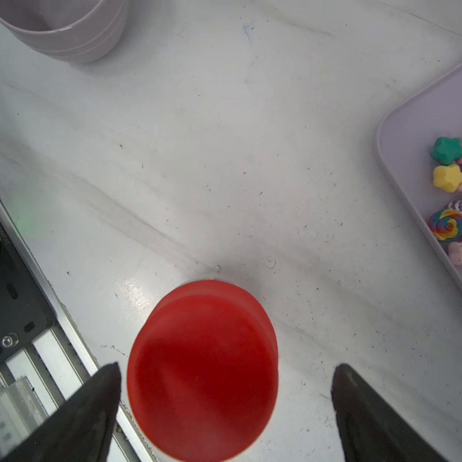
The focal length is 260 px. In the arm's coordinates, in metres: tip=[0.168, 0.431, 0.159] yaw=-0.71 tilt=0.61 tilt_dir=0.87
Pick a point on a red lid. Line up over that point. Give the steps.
Red lid: pixel (201, 372)
Where the gripper would land: (227, 367)
Offset right in the picture ≈ -0.011 m
Offset up in the picture ≈ -0.001 m
Picture right, in the arm's axes = (cos(yaw), sin(yaw)) = (cos(-0.71), sin(-0.71)) = (0.758, -0.652)
Picture up, in the arm's axes = (-sin(yaw), cos(yaw)) = (0.652, 0.758)
Move = offset right * picture right + offset up * picture up = -0.011 * (0.758, -0.652) + (-0.001) * (0.652, 0.758) = (-0.009, 0.006) m
New position = tip + move = (0.168, 0.431) + (-0.009, 0.006) = (0.159, 0.437) m
Distance to move = sqrt((-0.009)^2 + 0.006^2) = 0.011 m
Lined up before the move (within 0.02 m)? 0.011 < 0.02, so yes
